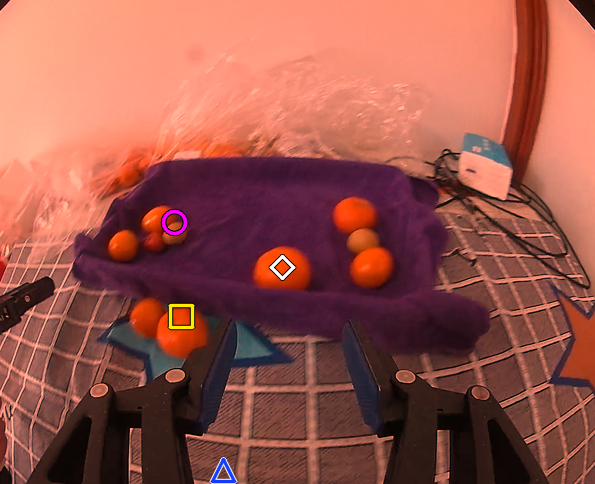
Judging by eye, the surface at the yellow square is 0.17 metres from the camera.
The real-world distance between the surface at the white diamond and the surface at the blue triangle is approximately 0.15 metres.
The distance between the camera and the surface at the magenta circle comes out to 0.26 metres.
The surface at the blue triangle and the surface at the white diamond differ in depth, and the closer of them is the surface at the blue triangle.
